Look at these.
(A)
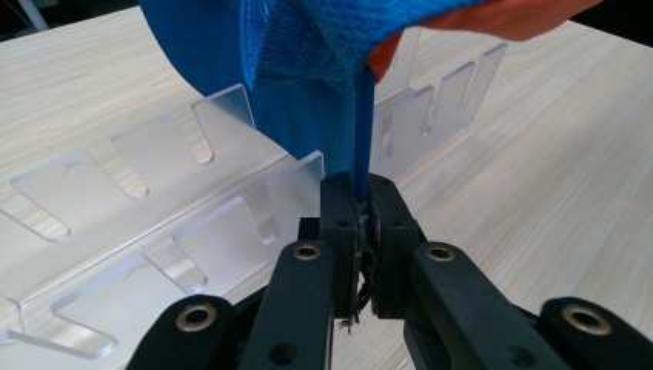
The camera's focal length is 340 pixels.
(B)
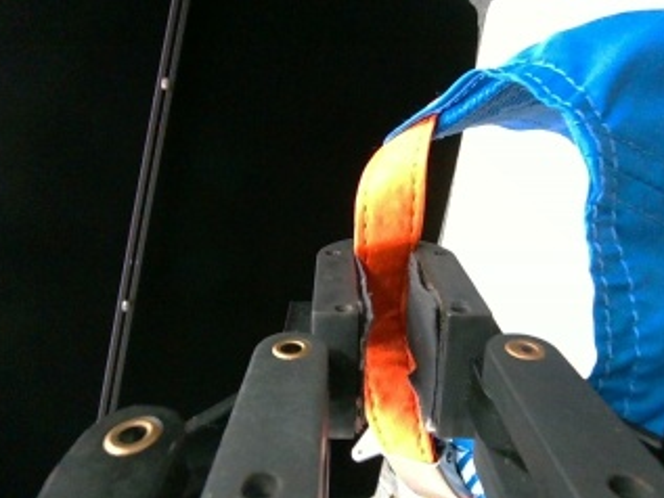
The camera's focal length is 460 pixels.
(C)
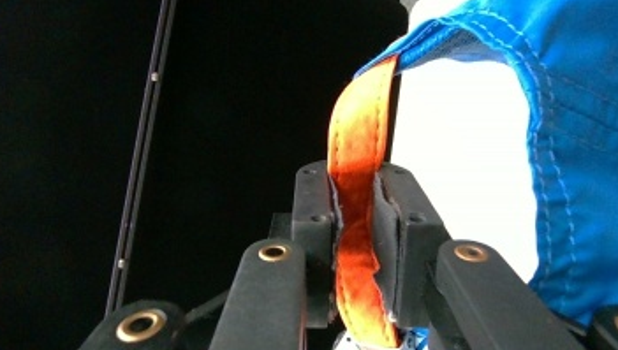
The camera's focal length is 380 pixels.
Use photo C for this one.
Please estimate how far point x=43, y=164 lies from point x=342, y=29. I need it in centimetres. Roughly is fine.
About 96 centimetres
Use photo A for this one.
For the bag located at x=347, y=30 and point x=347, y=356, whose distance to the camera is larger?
Point x=347, y=356
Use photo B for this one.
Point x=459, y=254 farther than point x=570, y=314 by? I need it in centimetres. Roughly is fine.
About 17 centimetres
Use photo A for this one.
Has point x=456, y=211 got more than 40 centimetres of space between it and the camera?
No
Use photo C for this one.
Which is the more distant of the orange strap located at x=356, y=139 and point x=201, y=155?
Point x=201, y=155
